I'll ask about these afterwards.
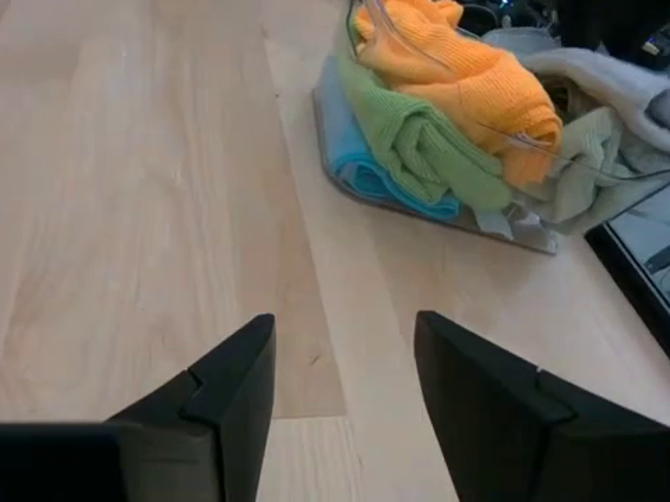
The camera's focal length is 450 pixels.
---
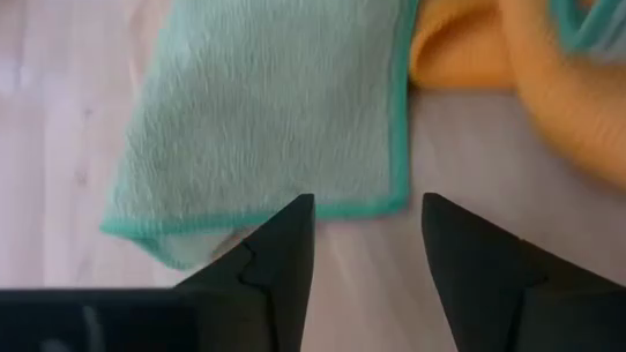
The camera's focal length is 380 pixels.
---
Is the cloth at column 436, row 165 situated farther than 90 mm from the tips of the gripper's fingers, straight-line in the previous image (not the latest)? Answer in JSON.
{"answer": true}
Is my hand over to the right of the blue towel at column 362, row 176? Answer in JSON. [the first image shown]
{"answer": false}
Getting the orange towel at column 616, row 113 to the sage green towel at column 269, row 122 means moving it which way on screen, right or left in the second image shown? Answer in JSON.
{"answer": "left"}
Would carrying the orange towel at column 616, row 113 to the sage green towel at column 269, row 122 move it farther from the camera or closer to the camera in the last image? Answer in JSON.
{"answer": "farther"}
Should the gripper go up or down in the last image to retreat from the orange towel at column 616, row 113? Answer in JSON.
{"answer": "down"}
